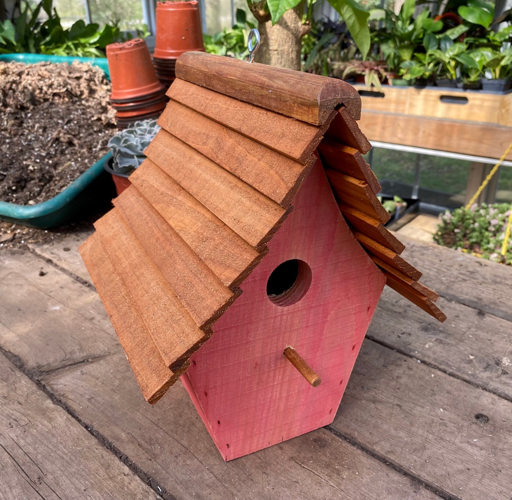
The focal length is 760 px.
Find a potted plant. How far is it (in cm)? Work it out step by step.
Position in the image: (129, 151)
Edge pixels: (116, 189), (146, 120)
Apparent span = √((146 - 116)² + (189 - 120)²) = 75 px
True span ≈ 8.3 cm
Distance from the camera = focal length · true span / apparent span = 760 · 8.3 / 75 = 84.1 cm
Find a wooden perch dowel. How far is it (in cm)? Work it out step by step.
Position in the image: (302, 366)
Edge pixels: (286, 348), (318, 385)
Apparent span = √((318 - 286)² + (385 - 348)²) = 49 px
True span ≈ 3.1 cm
Distance from the camera = focal length · true span / apparent span = 760 · 3.1 / 49 = 48.1 cm
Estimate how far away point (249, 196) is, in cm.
42.5
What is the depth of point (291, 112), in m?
0.409
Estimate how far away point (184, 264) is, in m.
0.449
